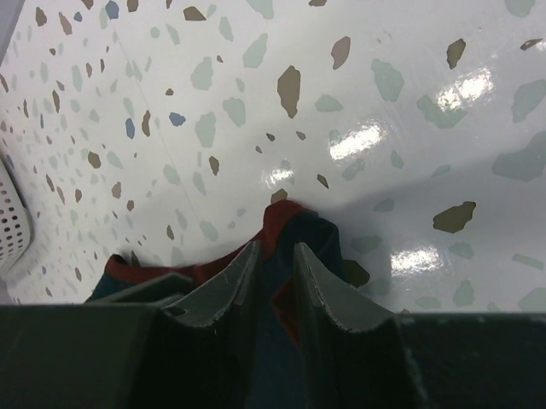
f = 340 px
Prompt: Given the spot at pixel (84, 62) and the spot at pixel (314, 195), return the one closer to the camera.
Response: spot at pixel (314, 195)

Prompt: camera distance: the spot at pixel (228, 173) less than the white table at (256, 94)?
Response: no

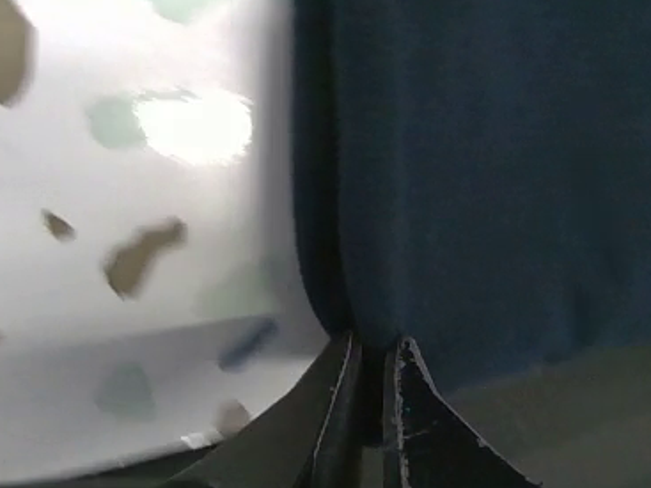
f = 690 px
Prompt: Given the spot at pixel (547, 460) and the spot at pixel (252, 222), return the one closer to the camera.
Response: spot at pixel (252, 222)

Prompt: camera distance: the navy cloth at (596, 73) less than the spot at pixel (34, 416)?
Response: no

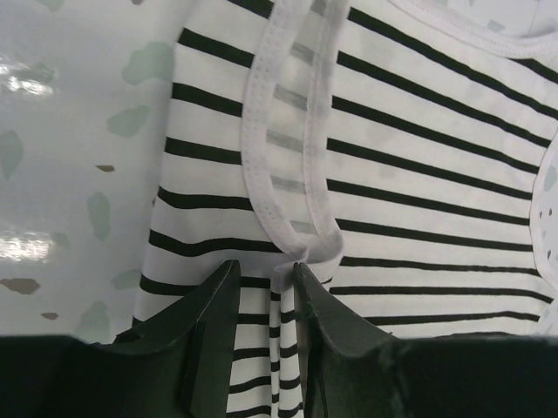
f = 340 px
Prompt: Given the spot at pixel (303, 108) and the cloth at (418, 174), return the one closer to the camera.
Response: spot at pixel (303, 108)

Prompt: camera distance: the spot at pixel (57, 399) less than the spot at pixel (408, 92)?
Response: yes

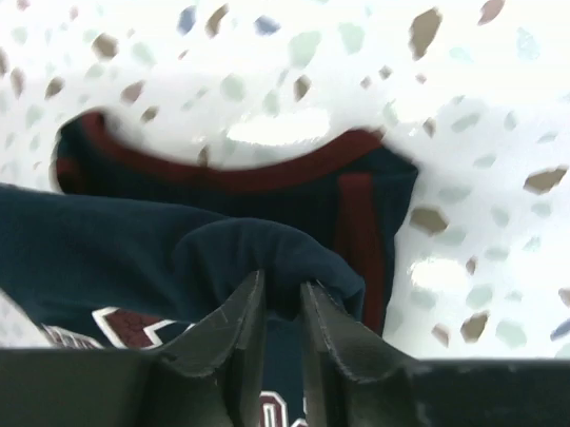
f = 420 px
Prompt: Given the table at (487, 98) and the spot at pixel (388, 296), return the one closer to the camera.
Response: table at (487, 98)

Prompt: camera distance: the spot at pixel (250, 123) less than the spot at pixel (194, 226)?
Response: no

